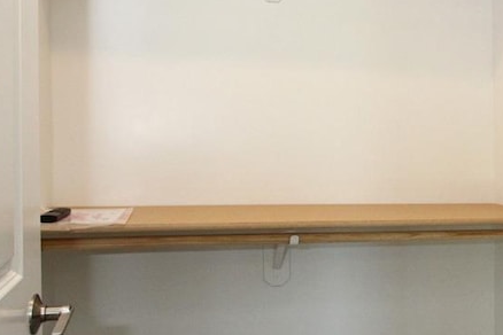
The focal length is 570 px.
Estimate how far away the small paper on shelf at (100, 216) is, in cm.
170.2
